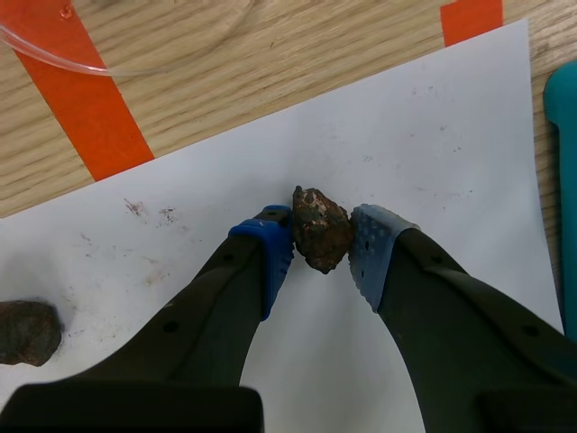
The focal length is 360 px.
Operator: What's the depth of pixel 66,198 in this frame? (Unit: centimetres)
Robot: 10.8 centimetres
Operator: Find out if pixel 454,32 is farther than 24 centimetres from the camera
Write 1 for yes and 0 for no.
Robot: 0
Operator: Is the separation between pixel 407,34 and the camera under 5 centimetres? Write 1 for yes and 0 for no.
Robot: 0
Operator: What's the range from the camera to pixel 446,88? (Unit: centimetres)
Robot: 11.1 centimetres
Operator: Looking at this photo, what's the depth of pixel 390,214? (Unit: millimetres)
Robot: 125 millimetres
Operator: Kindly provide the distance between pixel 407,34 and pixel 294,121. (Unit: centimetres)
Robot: 4.1 centimetres
